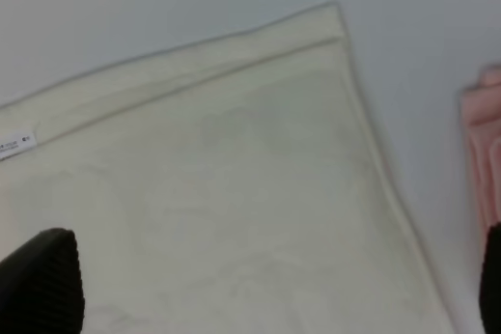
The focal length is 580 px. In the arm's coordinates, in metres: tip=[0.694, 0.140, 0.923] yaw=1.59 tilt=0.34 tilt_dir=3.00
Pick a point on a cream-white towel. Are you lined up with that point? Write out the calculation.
Cream-white towel: at (192, 190)
Going straight down, the gripper lands at: (249, 137)
Offset right in the picture ≈ -0.031 m
Offset up in the picture ≈ -0.028 m
Picture right, in the arm's axes = (cos(yaw), sin(yaw)) = (cos(1.59), sin(1.59)) = (-0.019, 1.000)
Picture up, in the arm's axes = (-sin(yaw), cos(yaw)) = (-1.000, -0.019)
Move = offset right × picture right + offset up × picture up = -0.031 × (-0.019, 1.000) + (-0.028) × (-1.000, -0.019) = (0.029, -0.030) m
New position = tip + move = (0.694, 0.140) + (0.029, -0.030) = (0.723, 0.110) m
Length of the move = √(0.029² + (-0.030)²) = 0.042 m
Lined up (within 0.02 m)? 0.042 ≥ 0.02, so no
